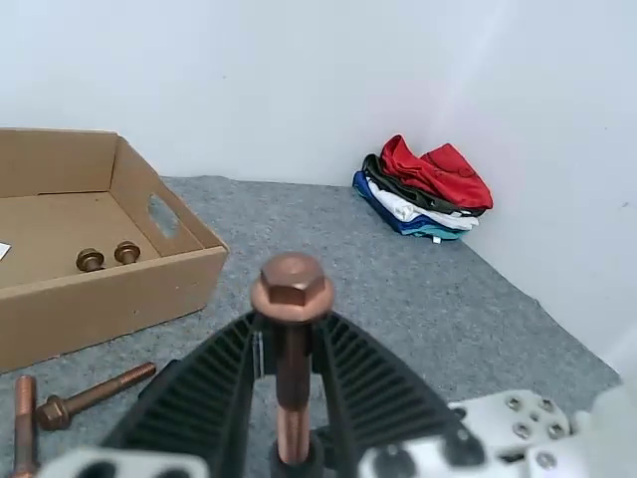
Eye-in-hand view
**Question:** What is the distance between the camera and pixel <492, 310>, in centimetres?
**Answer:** 60.6

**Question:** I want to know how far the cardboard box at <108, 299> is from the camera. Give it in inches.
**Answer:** 11.7

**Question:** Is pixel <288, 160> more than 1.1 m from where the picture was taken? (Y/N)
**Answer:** N.

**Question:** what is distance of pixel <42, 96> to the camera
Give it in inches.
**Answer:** 17.0

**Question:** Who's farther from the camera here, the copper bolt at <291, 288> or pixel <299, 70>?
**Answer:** pixel <299, 70>

